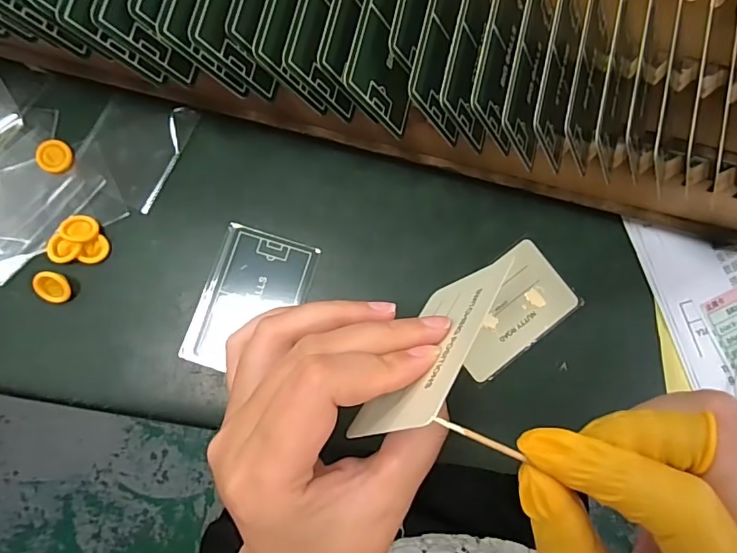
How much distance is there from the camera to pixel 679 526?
0.129 meters

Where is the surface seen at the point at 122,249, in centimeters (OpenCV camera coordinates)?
(-15.4, -1.7, 31.9)

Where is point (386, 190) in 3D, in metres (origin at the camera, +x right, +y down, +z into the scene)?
(0.012, -0.056, 0.318)

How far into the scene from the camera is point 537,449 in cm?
15.2

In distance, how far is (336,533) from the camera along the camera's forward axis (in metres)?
0.175

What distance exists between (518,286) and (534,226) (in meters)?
0.042

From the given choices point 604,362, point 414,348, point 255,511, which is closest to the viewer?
point 255,511

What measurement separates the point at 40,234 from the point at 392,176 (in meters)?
0.222

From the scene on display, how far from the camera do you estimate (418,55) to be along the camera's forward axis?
28.6 cm

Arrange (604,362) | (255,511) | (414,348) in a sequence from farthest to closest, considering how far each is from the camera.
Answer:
(604,362) > (414,348) > (255,511)

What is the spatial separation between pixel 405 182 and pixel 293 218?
2.98 inches

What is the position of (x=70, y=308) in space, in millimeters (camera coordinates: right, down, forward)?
(-181, 20, 312)

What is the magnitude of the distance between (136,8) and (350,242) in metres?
0.162

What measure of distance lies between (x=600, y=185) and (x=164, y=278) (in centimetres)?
27.7

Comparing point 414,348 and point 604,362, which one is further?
point 604,362

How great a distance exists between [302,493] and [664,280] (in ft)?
0.876

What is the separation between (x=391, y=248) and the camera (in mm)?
316

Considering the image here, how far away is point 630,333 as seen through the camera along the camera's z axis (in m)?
0.307

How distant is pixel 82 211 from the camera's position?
0.318 m

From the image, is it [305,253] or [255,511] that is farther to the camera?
[305,253]

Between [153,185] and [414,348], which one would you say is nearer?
[414,348]

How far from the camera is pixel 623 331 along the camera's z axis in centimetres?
30.8

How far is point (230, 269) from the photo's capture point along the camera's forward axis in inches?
12.31
